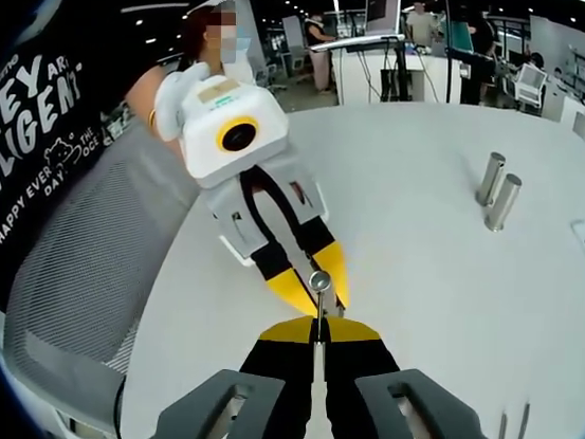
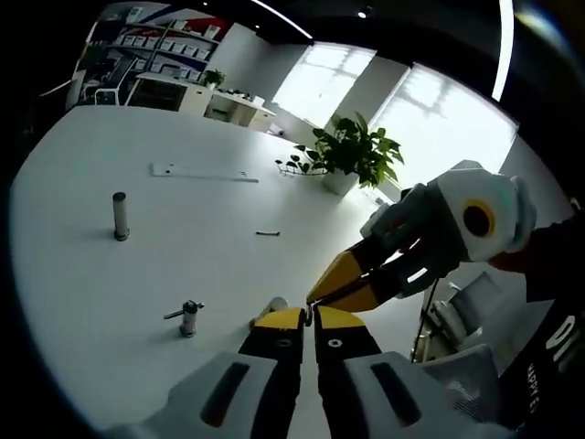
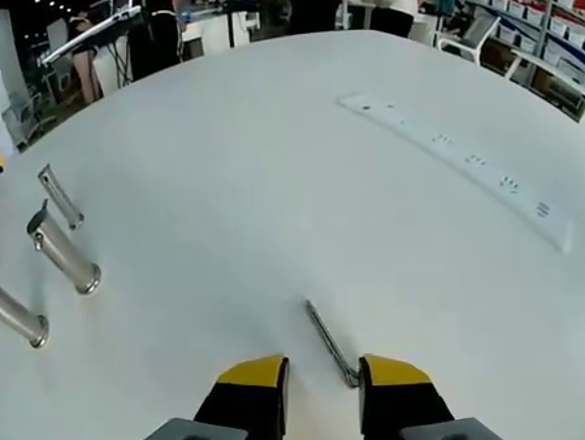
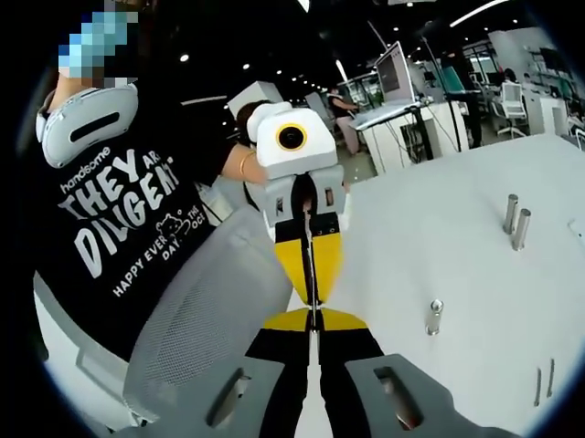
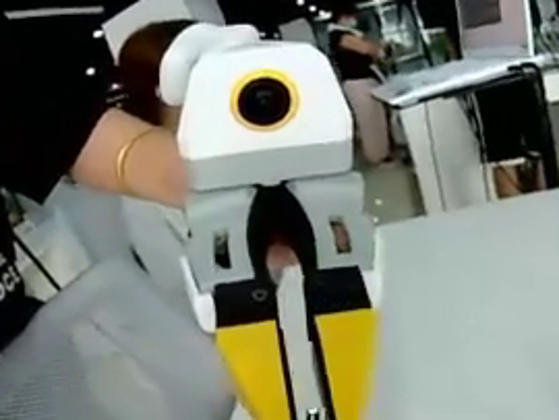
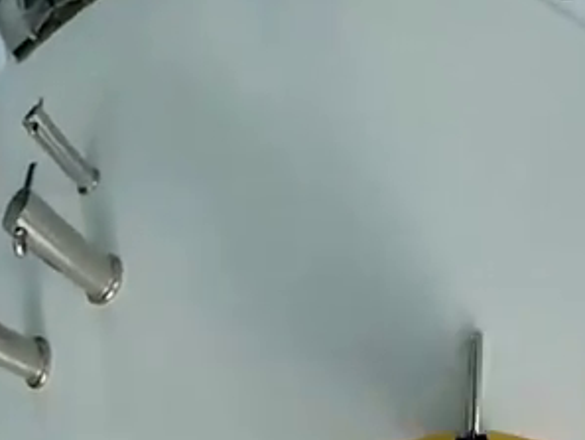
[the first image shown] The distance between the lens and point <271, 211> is 0.278 m.
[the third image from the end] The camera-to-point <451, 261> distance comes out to 0.224 m.
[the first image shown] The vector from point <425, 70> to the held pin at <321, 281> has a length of 2.096 m.
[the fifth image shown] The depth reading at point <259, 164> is 0.196 m.
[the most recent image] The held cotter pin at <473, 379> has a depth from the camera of 0.117 m.
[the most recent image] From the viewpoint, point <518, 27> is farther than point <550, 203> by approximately 0.064 m.
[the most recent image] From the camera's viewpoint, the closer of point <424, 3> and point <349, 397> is point <349, 397>.
